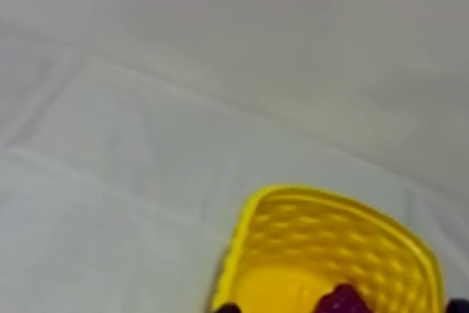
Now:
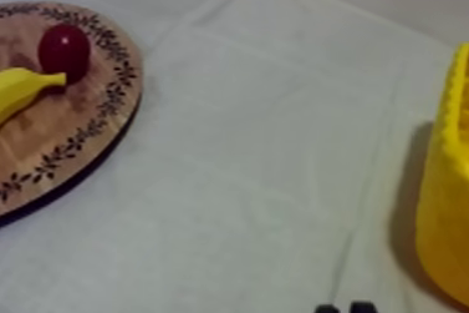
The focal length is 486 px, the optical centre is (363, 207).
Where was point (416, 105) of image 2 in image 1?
[228, 220]
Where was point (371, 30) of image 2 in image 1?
[193, 120]
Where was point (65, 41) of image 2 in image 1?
out of view
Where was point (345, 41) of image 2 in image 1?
[162, 143]
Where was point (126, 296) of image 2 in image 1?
out of view
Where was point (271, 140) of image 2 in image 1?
[78, 294]
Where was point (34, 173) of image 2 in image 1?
out of view
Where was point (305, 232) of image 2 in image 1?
out of view
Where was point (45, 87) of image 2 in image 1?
out of view
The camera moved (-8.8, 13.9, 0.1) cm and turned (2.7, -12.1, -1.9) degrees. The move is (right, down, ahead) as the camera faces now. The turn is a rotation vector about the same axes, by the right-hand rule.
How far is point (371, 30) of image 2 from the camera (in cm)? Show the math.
Same point in image 1: (193, 120)
Lens distortion: too large to triangulate
Estimated depth ≈ 57.2 cm
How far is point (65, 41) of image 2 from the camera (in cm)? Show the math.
Same point in image 1: out of view, so can't triangulate
Estimated depth ≈ 32.9 cm
